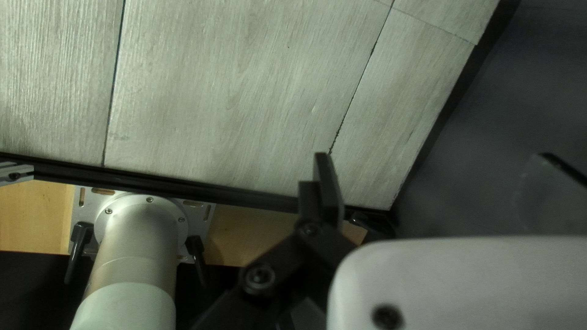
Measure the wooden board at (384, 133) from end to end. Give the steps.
Real size ≈ 29.4 cm
Opposite edges: (354, 204), (432, 26)
Size in pixels = √((432 − 354)² + (204 − 26)²) = 194 px
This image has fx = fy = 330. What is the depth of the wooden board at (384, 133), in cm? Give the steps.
Depth = focal length × real size ÷ size in pixels = 330 × 29.4 ÷ 194 = 50.0 cm
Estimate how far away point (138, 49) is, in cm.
37.3
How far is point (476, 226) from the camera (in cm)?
48.7
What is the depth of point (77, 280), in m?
0.476
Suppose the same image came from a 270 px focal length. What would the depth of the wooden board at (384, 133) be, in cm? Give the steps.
Depth = focal length × real size ÷ size in pixels = 270 × 29.4 ÷ 194 = 40.9 cm
